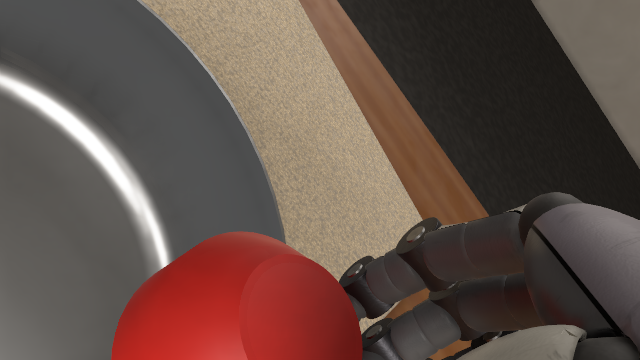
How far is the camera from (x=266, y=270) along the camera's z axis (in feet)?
0.43

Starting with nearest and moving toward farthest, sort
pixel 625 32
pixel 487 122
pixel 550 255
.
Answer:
1. pixel 550 255
2. pixel 487 122
3. pixel 625 32

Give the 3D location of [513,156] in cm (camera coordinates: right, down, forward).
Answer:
(101.2, -12.3, 320.8)

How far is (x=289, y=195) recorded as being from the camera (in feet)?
2.04

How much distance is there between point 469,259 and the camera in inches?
5.25

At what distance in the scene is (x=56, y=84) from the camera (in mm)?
470

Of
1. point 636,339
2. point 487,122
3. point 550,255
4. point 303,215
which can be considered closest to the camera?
point 636,339

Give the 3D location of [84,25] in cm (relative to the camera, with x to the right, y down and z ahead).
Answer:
(-16.4, -10.8, 42.8)

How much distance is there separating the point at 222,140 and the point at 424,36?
2.73 meters

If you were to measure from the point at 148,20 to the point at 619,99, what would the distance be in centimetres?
481.5

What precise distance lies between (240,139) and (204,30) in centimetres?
23.9

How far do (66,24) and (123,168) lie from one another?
0.395 ft

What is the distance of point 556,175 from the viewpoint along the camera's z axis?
3.52m

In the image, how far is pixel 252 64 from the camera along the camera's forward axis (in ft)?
2.17

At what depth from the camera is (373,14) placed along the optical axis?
2.75 meters

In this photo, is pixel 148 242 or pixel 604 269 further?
pixel 148 242

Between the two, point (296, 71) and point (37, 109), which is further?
point (296, 71)

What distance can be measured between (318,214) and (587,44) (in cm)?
444.5

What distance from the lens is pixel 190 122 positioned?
0.46 m

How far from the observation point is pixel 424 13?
3.13 metres

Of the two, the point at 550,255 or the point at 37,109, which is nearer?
the point at 550,255

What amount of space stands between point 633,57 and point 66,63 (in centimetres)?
470.6

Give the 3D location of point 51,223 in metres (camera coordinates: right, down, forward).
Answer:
(-0.196, 0.032, 0.448)
